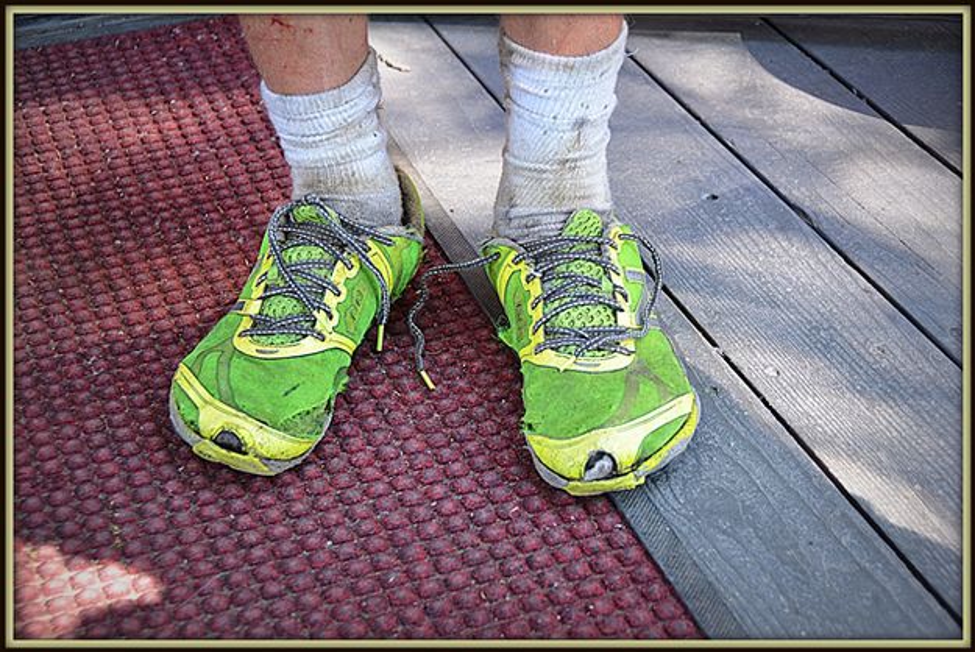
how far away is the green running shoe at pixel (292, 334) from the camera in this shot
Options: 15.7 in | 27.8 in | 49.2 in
49.2 in
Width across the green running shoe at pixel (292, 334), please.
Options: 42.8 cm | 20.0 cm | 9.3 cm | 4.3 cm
9.3 cm
